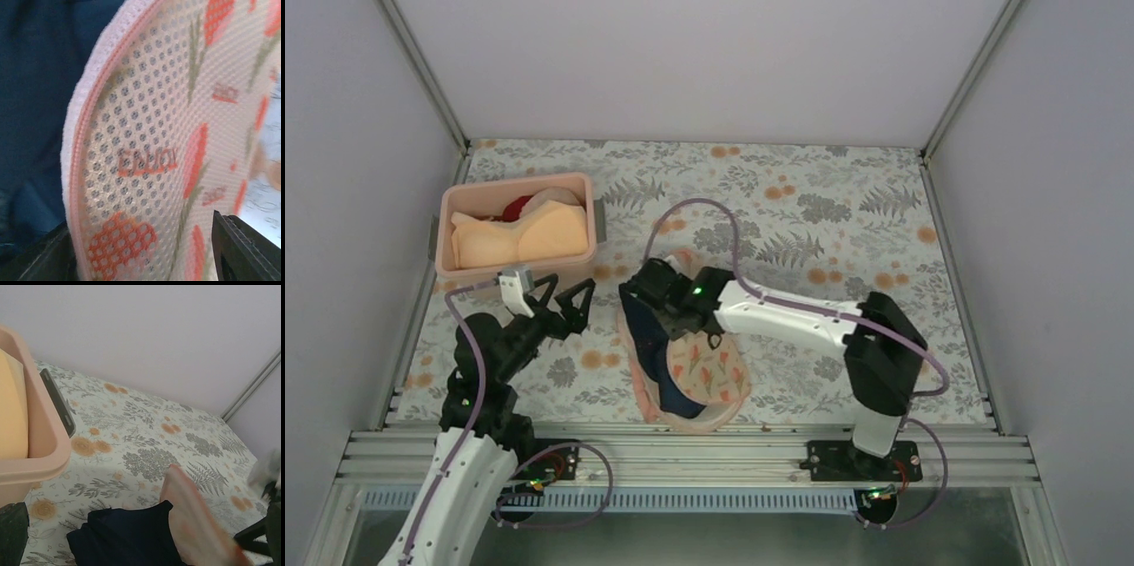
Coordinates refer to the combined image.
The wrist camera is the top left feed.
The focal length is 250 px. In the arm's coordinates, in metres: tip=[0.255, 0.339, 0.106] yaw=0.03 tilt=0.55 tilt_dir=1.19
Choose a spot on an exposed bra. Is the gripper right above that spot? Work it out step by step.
Exposed bra: pixel (17, 88)
Going straight down, the gripper lands at: (152, 230)
Offset right in the image ≈ -0.064 m
Offset up in the image ≈ 0.068 m
Image right, in the arm's axes = (cos(yaw), sin(yaw)) = (cos(0.03), sin(0.03)) = (1.000, 0.030)
Image up, in the arm's axes = (-sin(yaw), cos(yaw)) = (-0.030, 1.000)
Move = offset right × image right + offset up × image up = -0.064 × (1.000, 0.030) + 0.068 × (-0.030, 1.000) = (-0.066, 0.066) m
Target = tip + move = (0.255, 0.339) + (-0.066, 0.066) = (0.189, 0.405) m
Distance to move = √((-0.066)² + 0.066²) = 0.093 m
Lined up (within 0.02 m)? 0.093 ≥ 0.02, so no
